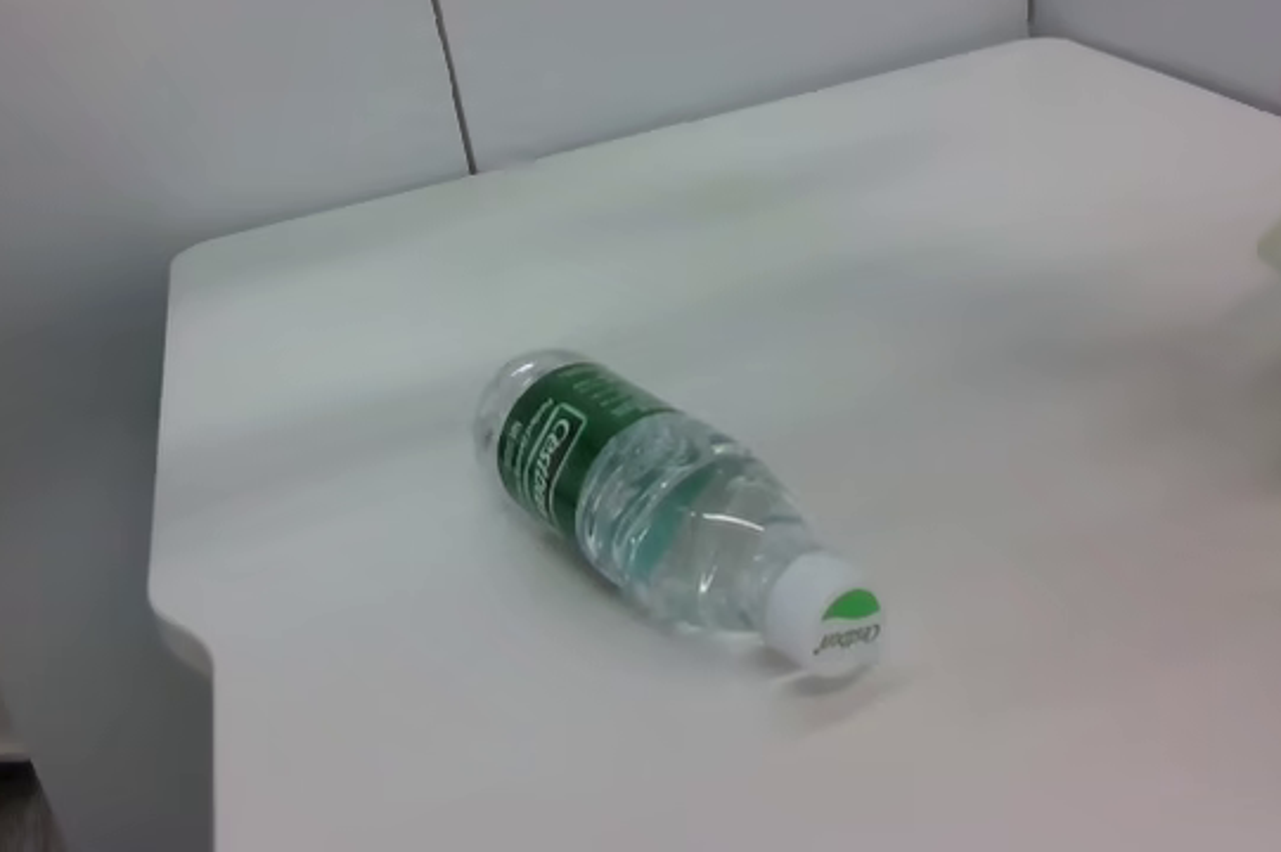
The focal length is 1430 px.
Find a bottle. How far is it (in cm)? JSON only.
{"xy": [671, 514], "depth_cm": 44.2}
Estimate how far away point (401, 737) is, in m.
0.442
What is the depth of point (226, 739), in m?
0.457
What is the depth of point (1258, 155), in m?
0.737
